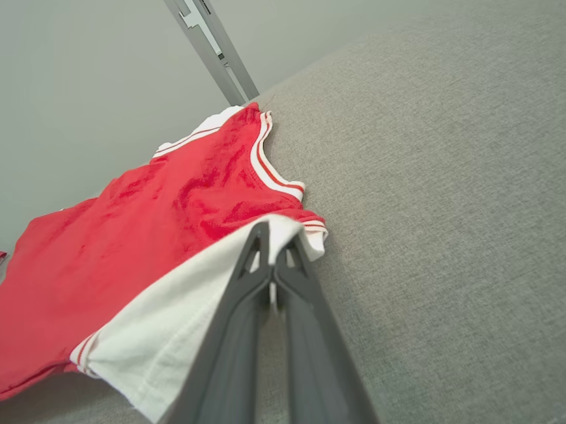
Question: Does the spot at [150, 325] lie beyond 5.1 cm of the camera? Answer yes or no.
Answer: yes

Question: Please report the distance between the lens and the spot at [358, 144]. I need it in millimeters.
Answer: 265 mm

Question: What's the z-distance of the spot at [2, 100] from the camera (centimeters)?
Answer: 68.6 cm

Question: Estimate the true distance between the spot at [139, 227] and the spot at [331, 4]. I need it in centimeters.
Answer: 64.7 cm

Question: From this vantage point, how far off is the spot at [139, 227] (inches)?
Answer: 12.6 in

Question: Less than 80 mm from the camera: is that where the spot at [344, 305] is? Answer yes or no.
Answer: no

